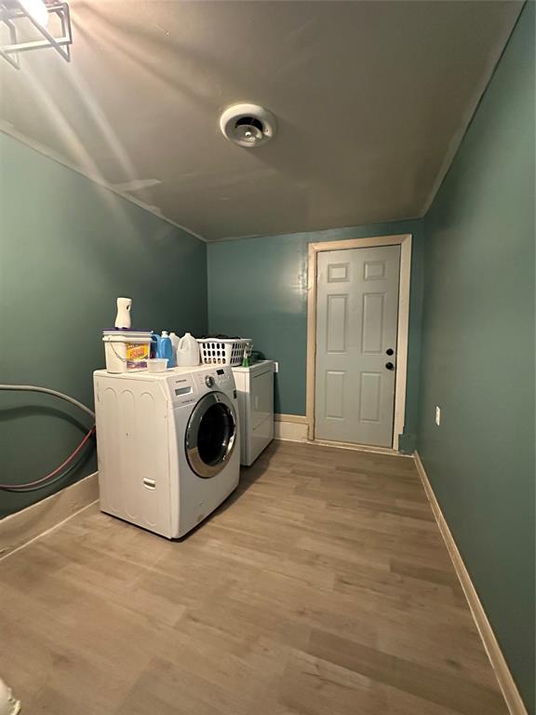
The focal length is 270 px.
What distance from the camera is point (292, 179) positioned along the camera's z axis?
5.68ft

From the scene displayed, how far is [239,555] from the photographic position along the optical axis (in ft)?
4.43

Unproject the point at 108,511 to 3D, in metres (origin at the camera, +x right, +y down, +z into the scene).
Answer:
(-0.98, 0.94, 1.64)

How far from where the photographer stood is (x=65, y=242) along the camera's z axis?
160 centimetres

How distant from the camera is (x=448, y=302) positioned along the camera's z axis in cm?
153

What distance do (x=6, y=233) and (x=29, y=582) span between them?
5.42 ft

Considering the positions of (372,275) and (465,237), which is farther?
(372,275)

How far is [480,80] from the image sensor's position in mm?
1040

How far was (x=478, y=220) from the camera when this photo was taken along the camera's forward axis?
1.12 m

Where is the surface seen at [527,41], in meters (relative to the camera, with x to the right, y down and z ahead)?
(0.77, -0.94, 0.80)

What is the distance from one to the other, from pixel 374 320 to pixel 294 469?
59.3 inches

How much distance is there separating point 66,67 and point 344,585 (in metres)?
2.39

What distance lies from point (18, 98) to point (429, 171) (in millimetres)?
2115

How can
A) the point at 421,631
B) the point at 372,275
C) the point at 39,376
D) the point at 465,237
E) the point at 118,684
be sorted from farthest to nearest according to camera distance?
the point at 372,275
the point at 39,376
the point at 465,237
the point at 421,631
the point at 118,684

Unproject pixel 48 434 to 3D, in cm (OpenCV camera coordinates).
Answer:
(-126, 44, 154)

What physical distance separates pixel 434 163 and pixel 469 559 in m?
2.02

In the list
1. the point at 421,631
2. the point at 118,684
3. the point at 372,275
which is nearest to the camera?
the point at 118,684

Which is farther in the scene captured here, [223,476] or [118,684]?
[223,476]

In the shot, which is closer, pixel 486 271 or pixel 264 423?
pixel 486 271

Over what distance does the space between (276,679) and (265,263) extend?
109 inches

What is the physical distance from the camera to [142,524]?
4.93 ft

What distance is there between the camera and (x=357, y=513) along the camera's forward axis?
5.49 feet

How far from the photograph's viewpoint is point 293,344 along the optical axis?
2.76 m
